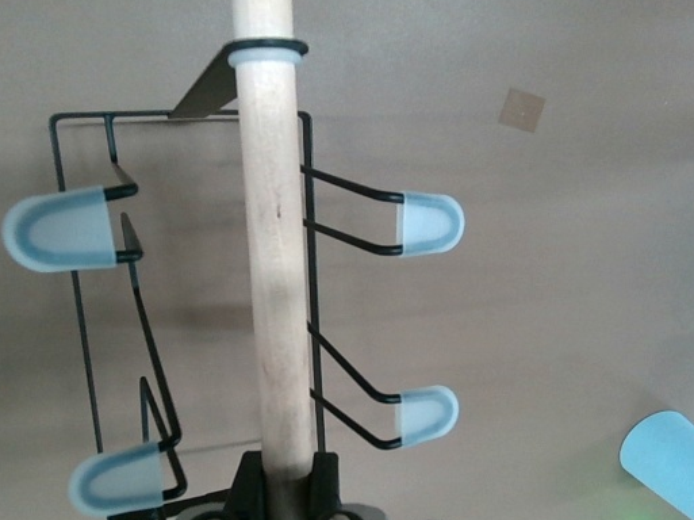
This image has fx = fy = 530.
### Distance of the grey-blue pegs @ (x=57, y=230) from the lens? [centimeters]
12.7cm.

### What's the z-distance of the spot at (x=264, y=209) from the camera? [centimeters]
12.4cm.

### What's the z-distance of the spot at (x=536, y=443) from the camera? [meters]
0.477m.

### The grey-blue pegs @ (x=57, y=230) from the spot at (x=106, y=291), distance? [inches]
8.7in.

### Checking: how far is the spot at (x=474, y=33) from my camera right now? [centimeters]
33.9cm.

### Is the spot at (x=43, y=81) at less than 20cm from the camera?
No.

